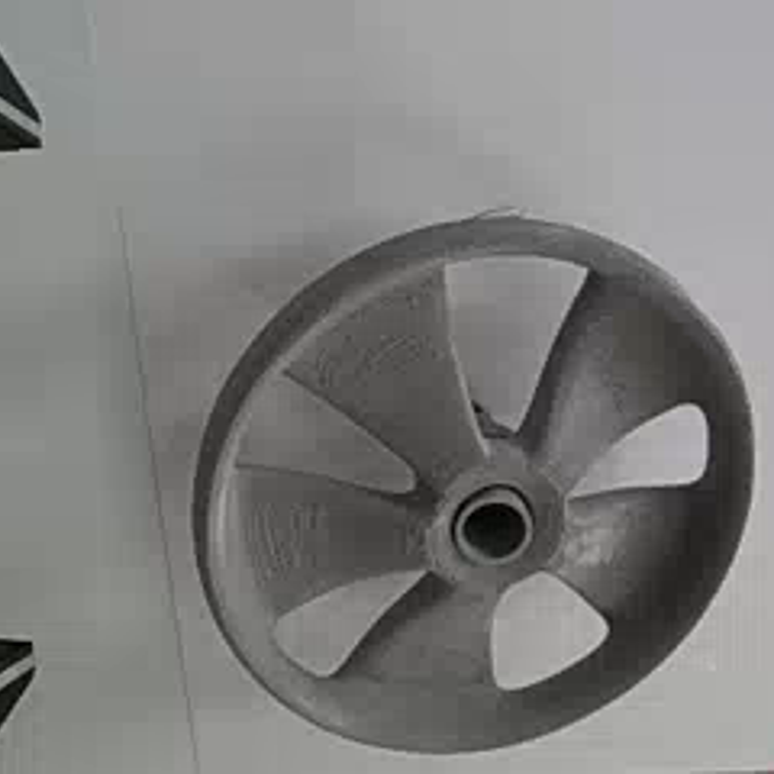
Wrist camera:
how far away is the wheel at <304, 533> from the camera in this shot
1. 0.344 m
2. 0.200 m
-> 1.
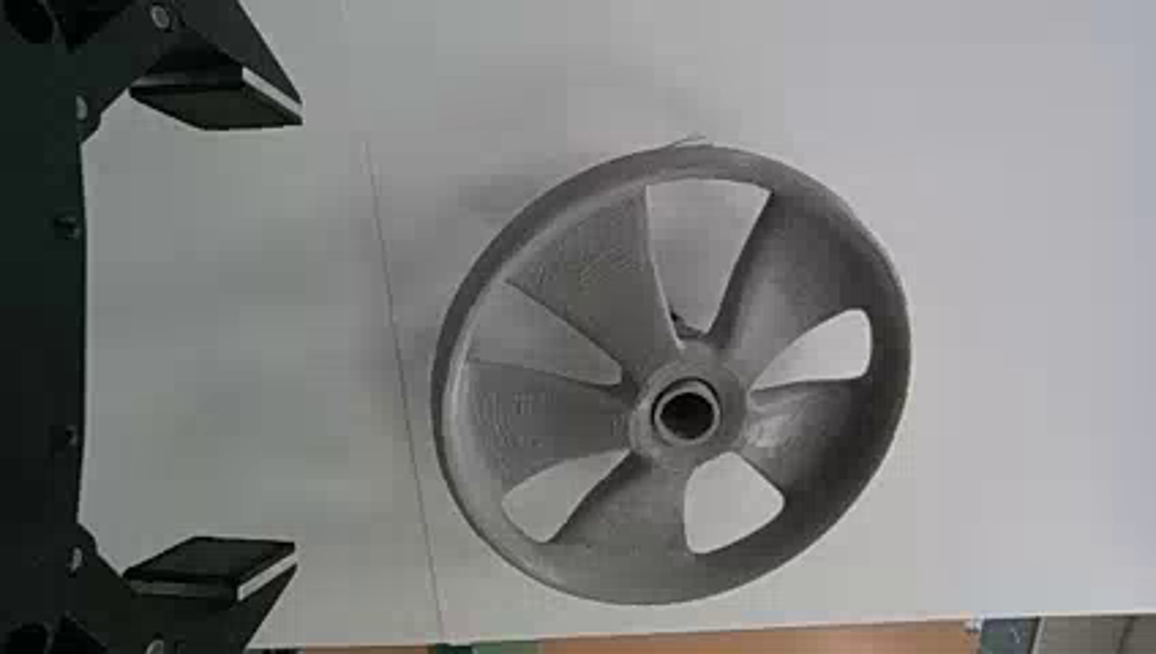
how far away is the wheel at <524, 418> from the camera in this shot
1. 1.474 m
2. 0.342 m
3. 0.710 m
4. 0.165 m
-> 2.
